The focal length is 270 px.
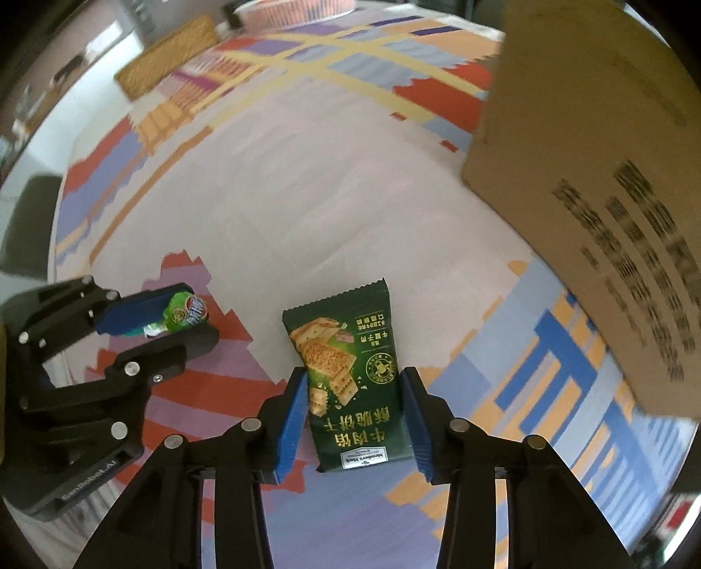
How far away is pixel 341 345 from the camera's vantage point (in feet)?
0.37

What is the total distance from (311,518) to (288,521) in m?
0.01

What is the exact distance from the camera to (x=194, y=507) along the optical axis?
48 millimetres

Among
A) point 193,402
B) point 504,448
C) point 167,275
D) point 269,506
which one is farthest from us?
point 167,275

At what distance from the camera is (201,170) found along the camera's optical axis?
0.18m

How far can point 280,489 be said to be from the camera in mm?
110

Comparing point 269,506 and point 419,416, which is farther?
point 269,506

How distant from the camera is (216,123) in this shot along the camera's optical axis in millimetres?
199

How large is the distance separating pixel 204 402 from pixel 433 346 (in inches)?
4.99

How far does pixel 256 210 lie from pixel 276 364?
97 millimetres

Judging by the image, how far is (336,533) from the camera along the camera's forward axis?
100mm

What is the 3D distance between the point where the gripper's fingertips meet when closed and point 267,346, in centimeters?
4.8

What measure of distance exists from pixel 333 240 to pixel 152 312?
0.343ft

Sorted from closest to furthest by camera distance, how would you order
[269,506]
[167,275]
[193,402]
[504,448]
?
1. [504,448]
2. [269,506]
3. [193,402]
4. [167,275]

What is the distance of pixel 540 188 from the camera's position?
0.10 metres

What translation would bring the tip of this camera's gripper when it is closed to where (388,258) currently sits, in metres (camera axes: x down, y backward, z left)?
(-0.059, -0.009, -0.016)

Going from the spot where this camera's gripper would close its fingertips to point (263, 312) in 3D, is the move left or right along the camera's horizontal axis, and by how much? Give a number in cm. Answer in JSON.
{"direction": "left", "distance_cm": 4.9}

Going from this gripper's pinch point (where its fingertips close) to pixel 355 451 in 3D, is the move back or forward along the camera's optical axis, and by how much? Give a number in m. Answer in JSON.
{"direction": "back", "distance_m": 0.025}

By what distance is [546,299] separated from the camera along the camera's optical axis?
122 mm

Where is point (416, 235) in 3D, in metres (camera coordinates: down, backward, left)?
(-0.036, -0.140, -0.033)

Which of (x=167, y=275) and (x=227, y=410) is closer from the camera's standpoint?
(x=227, y=410)

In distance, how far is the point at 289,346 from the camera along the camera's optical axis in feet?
0.43

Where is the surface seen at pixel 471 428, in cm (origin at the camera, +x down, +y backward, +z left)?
(4.0, -7.2, -3.6)

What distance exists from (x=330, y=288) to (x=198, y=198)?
13.0cm

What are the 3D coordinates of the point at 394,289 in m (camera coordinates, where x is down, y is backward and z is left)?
(-0.006, -0.133, -0.020)

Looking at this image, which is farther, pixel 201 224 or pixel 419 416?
pixel 201 224

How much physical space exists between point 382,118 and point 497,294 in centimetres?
15.3
